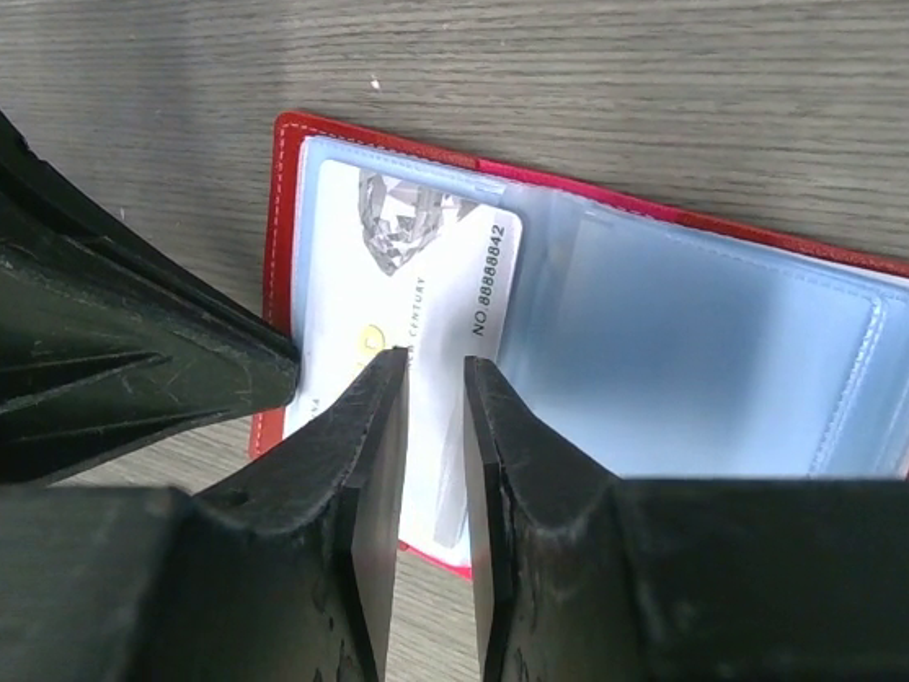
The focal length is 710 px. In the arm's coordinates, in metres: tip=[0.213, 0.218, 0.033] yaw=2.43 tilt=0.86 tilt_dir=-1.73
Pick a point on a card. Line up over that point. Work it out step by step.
Card: pixel (412, 248)
Spot straight below the gripper: (461, 357)
Gap right in the picture: about -0.013 m
Gap up in the picture: about 0.024 m
Picture right, in the arm's axes = (cos(yaw), sin(yaw)) = (cos(2.43), sin(2.43)) = (-0.757, 0.653)
Picture up, in the arm's axes = (-sin(yaw), cos(yaw)) = (-0.653, -0.757)
Move = gap right * picture right + gap up * picture up = -0.013 * (-0.757, 0.653) + 0.024 * (-0.653, -0.757) = (-0.006, -0.027) m
Target = tip + move = (0.213, 0.218) + (-0.006, -0.027) = (0.207, 0.191) m
Length of the move = sqrt((-0.006)^2 + (-0.027)^2) = 0.028 m
Lined up before the move (within 0.02 m)? 0.028 >= 0.02, so no
